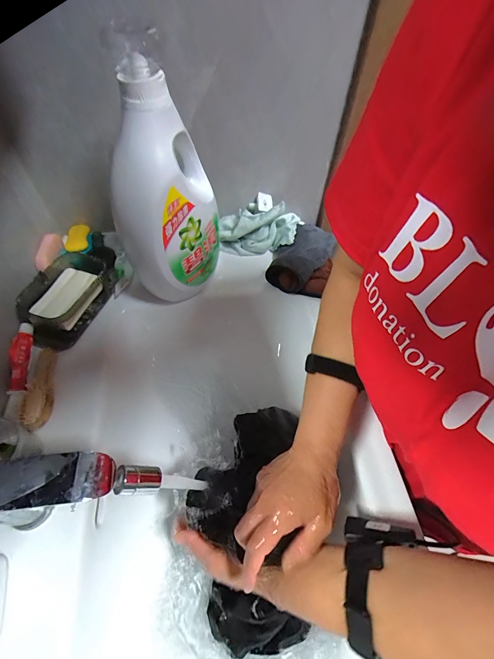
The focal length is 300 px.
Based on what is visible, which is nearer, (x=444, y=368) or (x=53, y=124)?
(x=444, y=368)

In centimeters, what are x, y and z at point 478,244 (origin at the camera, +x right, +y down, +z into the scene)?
(12.3, -4.5, 15.9)

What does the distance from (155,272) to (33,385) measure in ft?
0.870

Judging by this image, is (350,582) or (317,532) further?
(317,532)

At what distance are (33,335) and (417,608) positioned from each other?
0.558 m

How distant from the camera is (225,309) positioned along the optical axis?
55.7cm

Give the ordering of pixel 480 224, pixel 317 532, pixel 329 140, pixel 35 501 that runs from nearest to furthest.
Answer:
pixel 480 224
pixel 35 501
pixel 317 532
pixel 329 140

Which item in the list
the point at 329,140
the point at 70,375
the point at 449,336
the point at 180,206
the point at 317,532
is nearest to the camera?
the point at 449,336

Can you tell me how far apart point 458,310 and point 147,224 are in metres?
0.472

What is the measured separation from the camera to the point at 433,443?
0.199 metres

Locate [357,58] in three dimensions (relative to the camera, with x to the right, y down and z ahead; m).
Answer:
(0.163, -0.400, 0.444)

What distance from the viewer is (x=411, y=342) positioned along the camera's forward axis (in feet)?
0.659

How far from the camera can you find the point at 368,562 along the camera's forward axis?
26.9cm

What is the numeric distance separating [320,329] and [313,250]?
0.248m

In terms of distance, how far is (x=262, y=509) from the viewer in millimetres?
305

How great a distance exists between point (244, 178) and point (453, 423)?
0.577 metres

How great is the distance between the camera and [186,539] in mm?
348

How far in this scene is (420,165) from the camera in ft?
0.601

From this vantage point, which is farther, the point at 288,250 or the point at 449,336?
the point at 288,250

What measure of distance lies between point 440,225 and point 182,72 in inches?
15.25

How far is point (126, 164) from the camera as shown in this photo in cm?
38.3

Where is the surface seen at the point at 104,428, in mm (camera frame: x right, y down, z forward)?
(-218, 152, 461)

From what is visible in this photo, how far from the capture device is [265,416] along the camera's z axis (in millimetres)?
432
